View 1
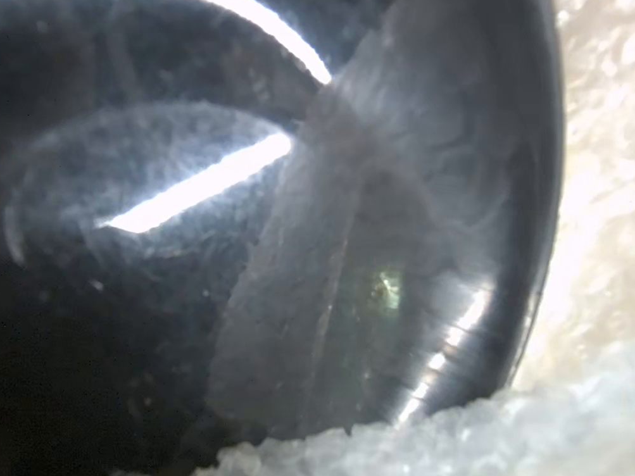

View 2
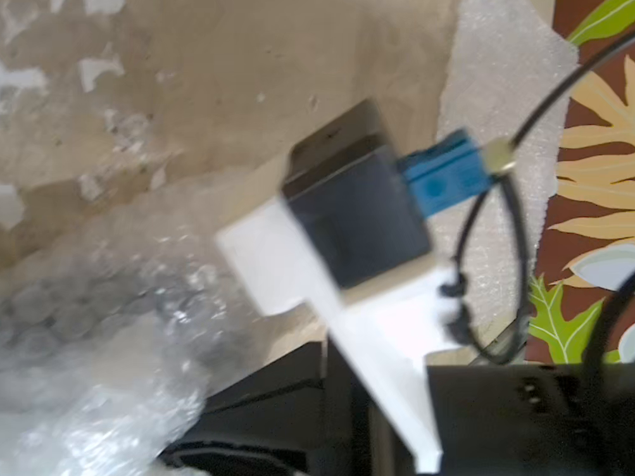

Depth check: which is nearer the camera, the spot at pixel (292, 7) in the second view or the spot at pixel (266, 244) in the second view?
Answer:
the spot at pixel (266, 244) in the second view
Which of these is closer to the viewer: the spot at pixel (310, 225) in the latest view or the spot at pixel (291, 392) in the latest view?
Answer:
the spot at pixel (310, 225) in the latest view
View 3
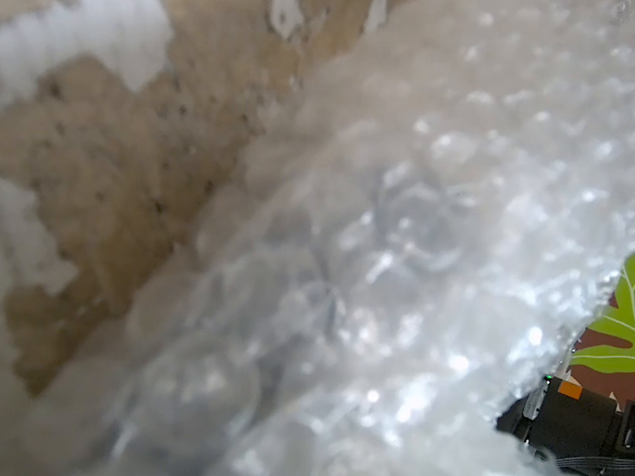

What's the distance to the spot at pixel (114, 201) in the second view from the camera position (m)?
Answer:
roughly 0.152m
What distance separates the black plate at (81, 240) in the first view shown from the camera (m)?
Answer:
roughly 0.071m
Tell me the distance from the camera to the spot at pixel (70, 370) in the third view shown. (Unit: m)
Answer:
roughly 0.061m
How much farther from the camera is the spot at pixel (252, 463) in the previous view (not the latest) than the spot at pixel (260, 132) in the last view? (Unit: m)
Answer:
0.067m
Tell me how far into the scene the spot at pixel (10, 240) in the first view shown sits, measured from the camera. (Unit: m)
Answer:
roughly 0.067m
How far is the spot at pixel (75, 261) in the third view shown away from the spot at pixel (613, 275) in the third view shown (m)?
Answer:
roughly 0.104m
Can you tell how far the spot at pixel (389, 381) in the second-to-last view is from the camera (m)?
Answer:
roughly 0.113m
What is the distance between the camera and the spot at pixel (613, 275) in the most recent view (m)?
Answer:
roughly 0.094m
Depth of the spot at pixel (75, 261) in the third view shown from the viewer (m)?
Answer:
roughly 0.061m
